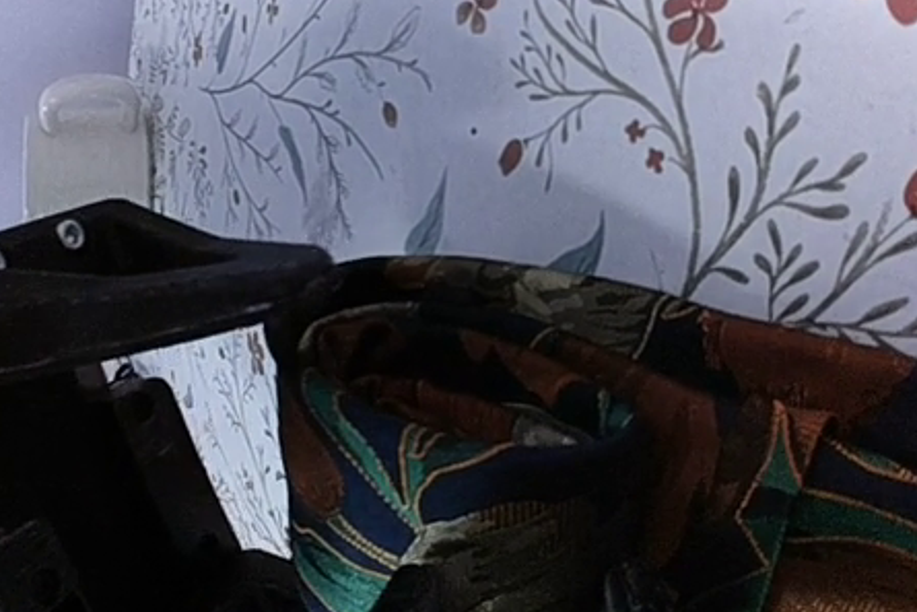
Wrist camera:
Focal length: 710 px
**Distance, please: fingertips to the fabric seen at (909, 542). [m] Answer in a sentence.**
The distance from the fingertips to the fabric seen at (909, 542) is 0.054 m.

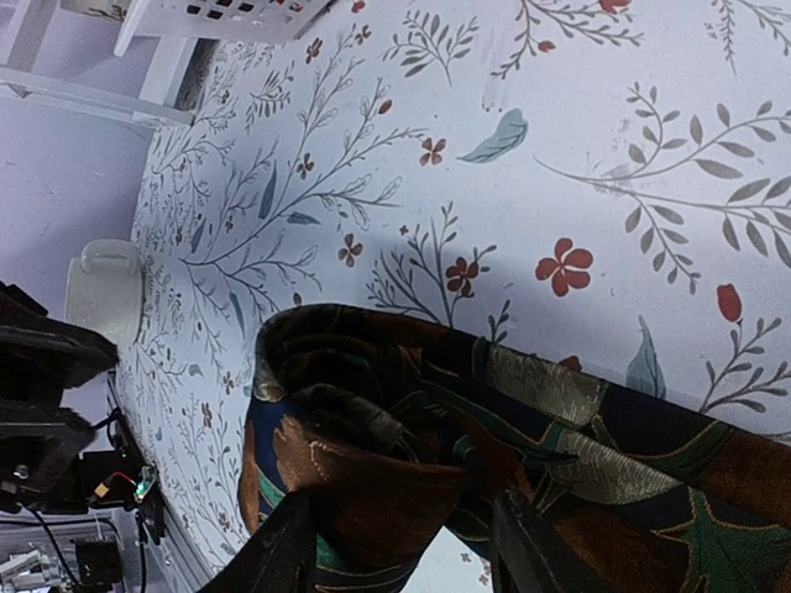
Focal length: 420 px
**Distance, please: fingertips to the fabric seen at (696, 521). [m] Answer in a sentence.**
The distance from the fingertips to the fabric seen at (696, 521) is 0.073 m.

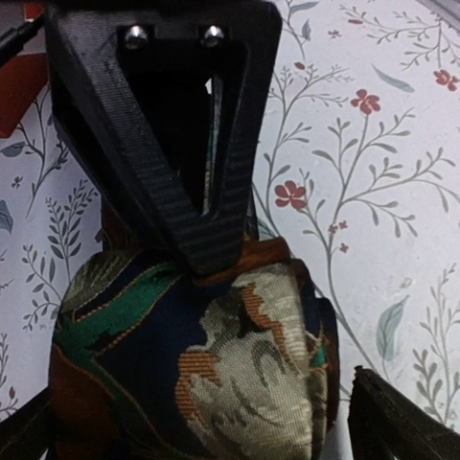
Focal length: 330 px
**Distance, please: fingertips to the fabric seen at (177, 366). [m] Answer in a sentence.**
The distance from the fingertips to the fabric seen at (177, 366) is 0.037 m.

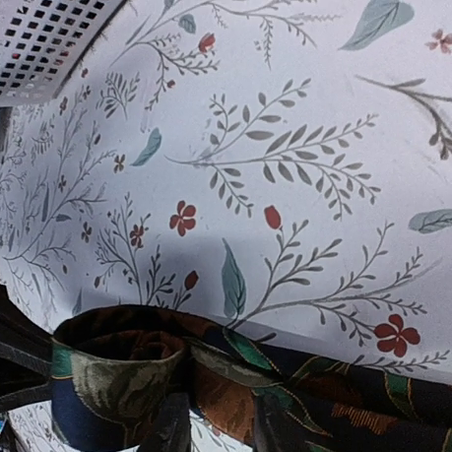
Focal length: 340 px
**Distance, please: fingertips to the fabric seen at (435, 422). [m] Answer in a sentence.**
The distance from the fingertips to the fabric seen at (435, 422) is 0.070 m.

